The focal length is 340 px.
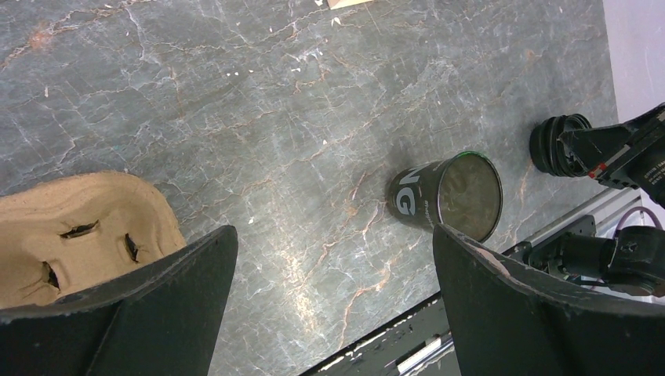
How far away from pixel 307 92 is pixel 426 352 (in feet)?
1.097

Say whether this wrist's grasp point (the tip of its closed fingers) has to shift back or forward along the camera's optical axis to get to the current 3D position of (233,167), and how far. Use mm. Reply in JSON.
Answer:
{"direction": "forward", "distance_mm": 151}

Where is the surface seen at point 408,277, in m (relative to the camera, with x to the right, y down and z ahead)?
(0.083, 0.104, 0.397)

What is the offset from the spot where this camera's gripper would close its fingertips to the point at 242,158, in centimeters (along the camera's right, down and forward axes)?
(-8.3, -4.6, 15.5)

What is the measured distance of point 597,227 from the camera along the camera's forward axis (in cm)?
60.9

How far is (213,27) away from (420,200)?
0.238 metres

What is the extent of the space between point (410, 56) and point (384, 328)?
31.7 cm

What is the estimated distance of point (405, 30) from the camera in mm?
394

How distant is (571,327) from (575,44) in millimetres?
689

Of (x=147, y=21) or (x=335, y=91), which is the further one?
(x=335, y=91)

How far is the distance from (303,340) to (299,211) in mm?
127

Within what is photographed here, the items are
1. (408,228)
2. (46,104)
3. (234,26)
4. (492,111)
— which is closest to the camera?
(46,104)

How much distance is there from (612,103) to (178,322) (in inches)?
31.99

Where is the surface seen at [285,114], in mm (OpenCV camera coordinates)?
(-50, -71, 323)

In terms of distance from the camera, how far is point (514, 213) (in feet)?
1.616

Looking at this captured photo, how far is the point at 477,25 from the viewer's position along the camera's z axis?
0.454 metres

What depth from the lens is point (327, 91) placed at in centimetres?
34.5

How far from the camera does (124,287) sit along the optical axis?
0.266ft

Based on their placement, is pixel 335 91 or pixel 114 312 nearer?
pixel 114 312

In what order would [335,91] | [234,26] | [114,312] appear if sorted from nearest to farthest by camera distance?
[114,312] → [234,26] → [335,91]

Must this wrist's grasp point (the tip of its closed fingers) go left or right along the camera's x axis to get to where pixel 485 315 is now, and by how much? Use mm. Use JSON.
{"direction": "right", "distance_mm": 44}

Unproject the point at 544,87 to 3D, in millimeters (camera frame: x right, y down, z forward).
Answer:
(326, -160, 529)

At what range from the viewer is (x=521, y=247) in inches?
19.71

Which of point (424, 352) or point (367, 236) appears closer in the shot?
point (367, 236)

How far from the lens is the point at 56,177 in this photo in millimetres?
240

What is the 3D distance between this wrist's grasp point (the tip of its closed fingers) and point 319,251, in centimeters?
19.7

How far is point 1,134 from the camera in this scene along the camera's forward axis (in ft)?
0.743
